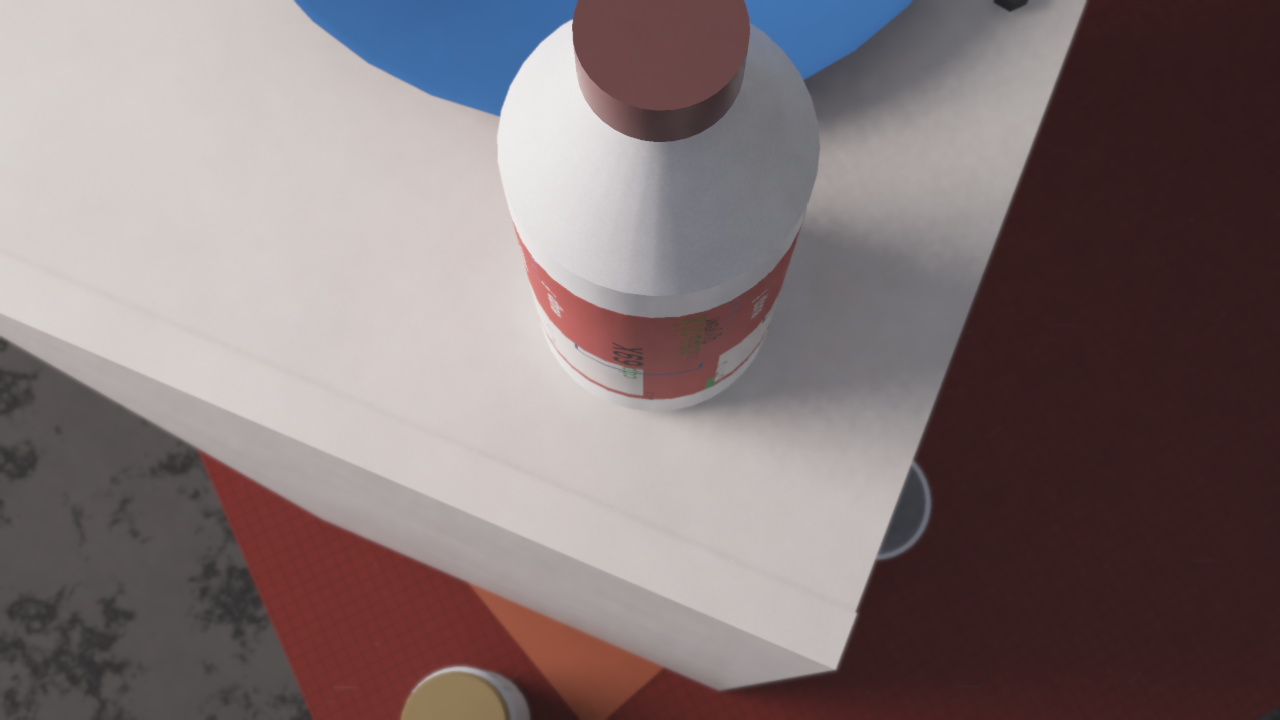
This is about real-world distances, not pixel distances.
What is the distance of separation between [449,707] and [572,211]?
1.963 ft

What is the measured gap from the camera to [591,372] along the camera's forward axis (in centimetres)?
34.5

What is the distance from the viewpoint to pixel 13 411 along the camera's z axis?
1.719m

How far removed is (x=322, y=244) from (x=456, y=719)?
0.482m

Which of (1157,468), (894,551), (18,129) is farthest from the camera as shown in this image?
(1157,468)

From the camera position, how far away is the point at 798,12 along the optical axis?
0.384 m

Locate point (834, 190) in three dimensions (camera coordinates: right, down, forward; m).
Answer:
(0.056, -0.048, 0.386)

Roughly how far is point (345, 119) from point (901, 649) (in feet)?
2.146

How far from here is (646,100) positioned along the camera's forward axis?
0.224m

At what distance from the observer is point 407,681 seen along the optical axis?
3.028ft

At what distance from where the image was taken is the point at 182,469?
5.577 ft

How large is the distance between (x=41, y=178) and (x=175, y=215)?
0.135 ft

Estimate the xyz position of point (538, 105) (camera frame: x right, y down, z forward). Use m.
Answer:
(-0.019, -0.049, 0.259)

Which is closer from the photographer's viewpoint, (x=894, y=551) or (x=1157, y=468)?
(x=894, y=551)

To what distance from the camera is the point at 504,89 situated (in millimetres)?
375

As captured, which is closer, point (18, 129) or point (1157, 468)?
point (18, 129)

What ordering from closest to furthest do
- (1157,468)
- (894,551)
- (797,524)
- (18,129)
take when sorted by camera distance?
(797,524)
(18,129)
(894,551)
(1157,468)

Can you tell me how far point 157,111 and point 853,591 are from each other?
9.46 inches

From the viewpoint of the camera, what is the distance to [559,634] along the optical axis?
92.9 centimetres

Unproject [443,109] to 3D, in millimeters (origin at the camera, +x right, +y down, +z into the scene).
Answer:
(-57, -73, 393)

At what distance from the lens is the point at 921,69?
395 millimetres

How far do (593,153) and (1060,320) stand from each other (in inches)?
31.54
